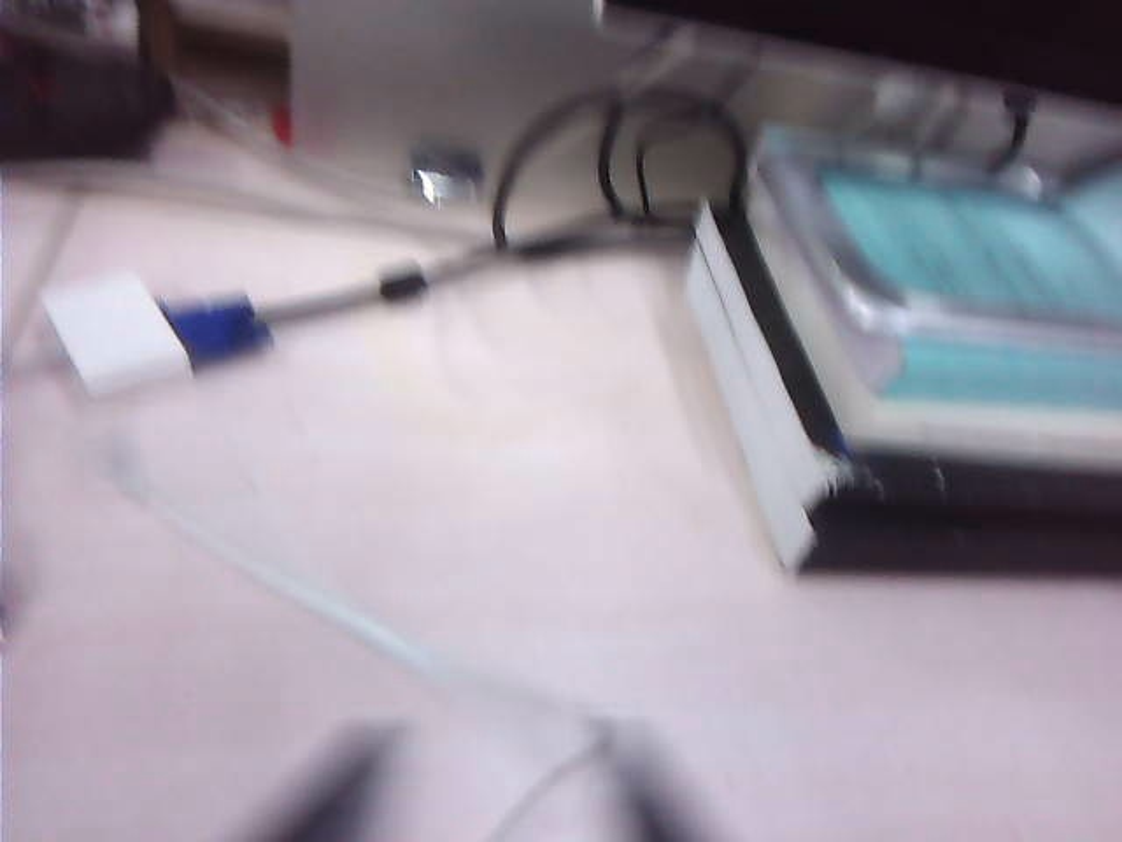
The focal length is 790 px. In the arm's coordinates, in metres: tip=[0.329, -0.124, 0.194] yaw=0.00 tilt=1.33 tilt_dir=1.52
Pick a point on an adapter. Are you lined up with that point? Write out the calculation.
Adapter: at (123, 330)
Where the gripper would land if lowered vertically: below the image
Gap right in the image ≈ -0.155 m
Gap up in the image ≈ 0.225 m
Image right, in the arm's axes = (cos(yaw), sin(yaw)) = (cos(0.00), sin(0.00)) = (1.000, 0.000)
Image up, in the arm's axes = (-sin(yaw), cos(yaw)) = (0.000, 1.000)
Move = gap right · image right + gap up · image up = -0.155 · (1.000, 0.000) + 0.225 · (0.000, 1.000) = (-0.155, 0.225) m
New position = tip + move = (0.329, -0.124) + (-0.155, 0.225) = (0.174, 0.101) m
Distance to move = √((-0.155)² + 0.225²) = 0.273 m
Lined up (within 0.02 m)? 0.273 ≥ 0.02, so no
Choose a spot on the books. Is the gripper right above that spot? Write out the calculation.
Books: at (982, 527)
Where the gripper would land if lowered vertically: below the image
Gap right in the image ≈ 0.221 m
Gap up in the image ≈ 0.186 m
Image right, in the arm's axes = (cos(yaw), sin(yaw)) = (cos(0.00), sin(0.00)) = (1.000, 0.000)
Image up, in the arm's axes = (-sin(yaw), cos(yaw)) = (0.000, 1.000)
Move = gap right · image right + gap up · image up = 0.221 · (1.000, 0.000) + 0.186 · (0.000, 1.000) = (0.221, 0.186) m
New position = tip + move = (0.329, -0.124) + (0.221, 0.186) = (0.550, 0.062) m
Distance to move = √(0.221² + 0.186²) = 0.289 m
Lined up (within 0.02 m)? 0.289 ≥ 0.02, so no
